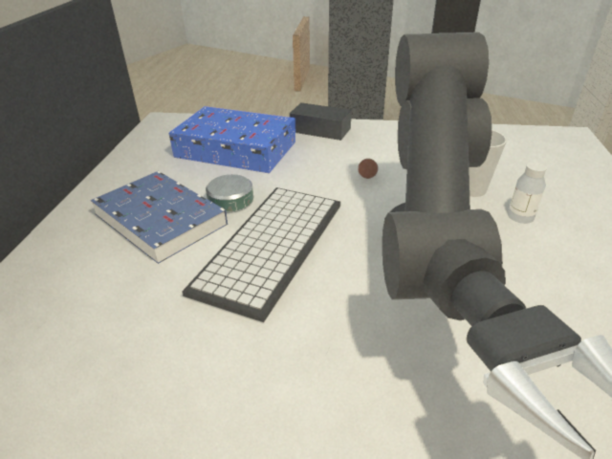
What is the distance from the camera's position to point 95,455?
0.480 meters

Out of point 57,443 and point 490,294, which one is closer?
point 490,294

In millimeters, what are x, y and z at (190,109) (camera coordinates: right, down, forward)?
(-802, -836, 3228)

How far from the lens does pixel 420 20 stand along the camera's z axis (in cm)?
334.9

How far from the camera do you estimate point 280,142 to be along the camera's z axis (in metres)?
0.966

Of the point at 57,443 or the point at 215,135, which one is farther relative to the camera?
the point at 215,135

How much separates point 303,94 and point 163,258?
2.899 m

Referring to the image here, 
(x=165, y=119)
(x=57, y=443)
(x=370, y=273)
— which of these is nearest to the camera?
(x=57, y=443)

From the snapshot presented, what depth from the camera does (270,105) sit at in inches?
128.30

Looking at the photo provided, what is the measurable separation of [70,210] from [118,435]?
1.604 ft

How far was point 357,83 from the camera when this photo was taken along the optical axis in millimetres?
2853

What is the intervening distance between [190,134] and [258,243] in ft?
1.169

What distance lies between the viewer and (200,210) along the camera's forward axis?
0.784 m

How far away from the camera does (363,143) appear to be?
104.2 centimetres

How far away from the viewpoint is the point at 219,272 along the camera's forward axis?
679 mm

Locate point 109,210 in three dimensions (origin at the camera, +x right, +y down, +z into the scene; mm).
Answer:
(-334, -32, 789)

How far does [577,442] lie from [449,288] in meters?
0.168

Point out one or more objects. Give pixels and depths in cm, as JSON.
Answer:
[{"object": "ball", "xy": [367, 168], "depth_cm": 89.2}, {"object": "keyboard", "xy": [263, 254], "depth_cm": 70.9}]
